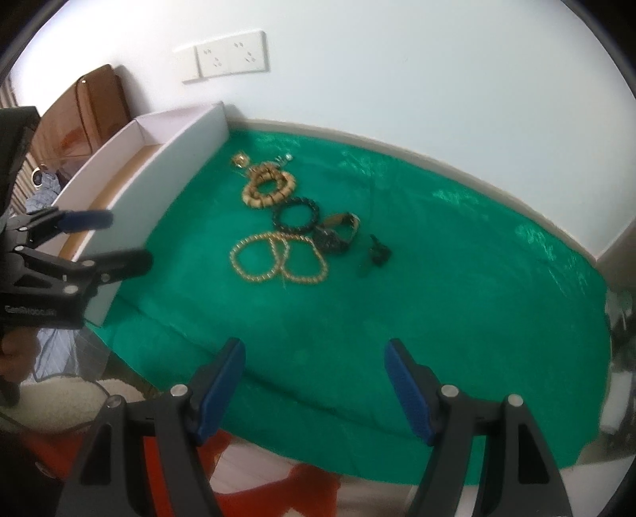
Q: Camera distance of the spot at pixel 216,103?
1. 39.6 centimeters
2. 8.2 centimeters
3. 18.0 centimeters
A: 1. 39.6 centimeters
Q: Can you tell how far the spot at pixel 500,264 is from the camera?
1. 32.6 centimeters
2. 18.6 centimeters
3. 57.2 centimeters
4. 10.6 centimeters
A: 1. 32.6 centimeters
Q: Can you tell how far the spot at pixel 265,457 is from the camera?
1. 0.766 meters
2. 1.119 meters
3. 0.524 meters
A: 1. 0.766 meters
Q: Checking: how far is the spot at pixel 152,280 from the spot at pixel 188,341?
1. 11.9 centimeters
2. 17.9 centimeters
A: 1. 11.9 centimeters
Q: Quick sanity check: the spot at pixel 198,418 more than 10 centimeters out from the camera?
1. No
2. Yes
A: 1. No
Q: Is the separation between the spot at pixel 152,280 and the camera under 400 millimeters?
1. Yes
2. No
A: 1. Yes
